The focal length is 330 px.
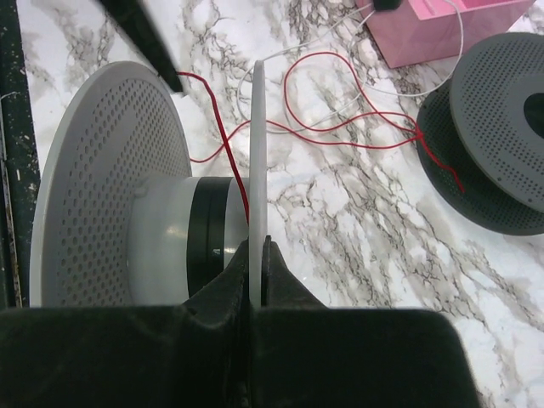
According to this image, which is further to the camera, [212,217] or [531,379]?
[531,379]

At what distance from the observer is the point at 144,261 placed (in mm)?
154

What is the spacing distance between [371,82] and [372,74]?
0.013m

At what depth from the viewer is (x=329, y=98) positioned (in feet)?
1.204

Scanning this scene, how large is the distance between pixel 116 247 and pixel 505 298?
1.138ft

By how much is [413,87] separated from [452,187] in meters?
0.126

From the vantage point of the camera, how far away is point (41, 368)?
31mm

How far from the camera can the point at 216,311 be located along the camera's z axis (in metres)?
0.077

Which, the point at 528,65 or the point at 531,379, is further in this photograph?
the point at 528,65

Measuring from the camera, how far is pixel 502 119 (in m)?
0.301

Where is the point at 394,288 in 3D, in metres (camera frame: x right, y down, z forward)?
(0.112, 0.077, 0.309)

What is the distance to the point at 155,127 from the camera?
0.184 meters

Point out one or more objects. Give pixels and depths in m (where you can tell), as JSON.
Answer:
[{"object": "pink box", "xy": [442, 30], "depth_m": 0.344}, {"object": "fine white thread", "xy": [462, 36]}, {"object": "black band", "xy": [208, 229]}]

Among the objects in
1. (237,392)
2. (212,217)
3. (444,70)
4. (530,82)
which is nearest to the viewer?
(237,392)

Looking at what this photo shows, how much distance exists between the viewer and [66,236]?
109 millimetres

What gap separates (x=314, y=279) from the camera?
0.998ft

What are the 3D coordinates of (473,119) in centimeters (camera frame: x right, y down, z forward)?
(18.0, -7.8, 29.9)

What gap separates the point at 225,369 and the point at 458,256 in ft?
1.089
